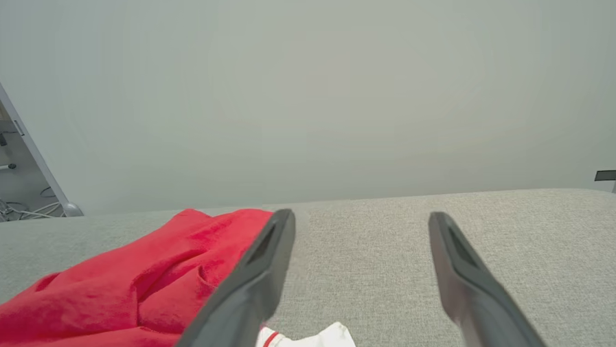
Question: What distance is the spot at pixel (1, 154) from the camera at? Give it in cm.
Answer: 233.5 cm

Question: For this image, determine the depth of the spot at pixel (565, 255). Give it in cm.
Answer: 28.0 cm

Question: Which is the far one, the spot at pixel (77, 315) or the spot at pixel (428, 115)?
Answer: the spot at pixel (428, 115)

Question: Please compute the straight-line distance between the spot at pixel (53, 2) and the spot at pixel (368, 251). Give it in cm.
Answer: 69.1 cm

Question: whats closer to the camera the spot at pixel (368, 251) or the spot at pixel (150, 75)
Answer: the spot at pixel (368, 251)

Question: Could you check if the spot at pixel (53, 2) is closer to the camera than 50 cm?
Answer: no

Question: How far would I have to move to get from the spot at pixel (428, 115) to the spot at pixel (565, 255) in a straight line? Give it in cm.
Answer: 32.7 cm

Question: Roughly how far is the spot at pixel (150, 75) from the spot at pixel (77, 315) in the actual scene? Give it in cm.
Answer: 49.6 cm

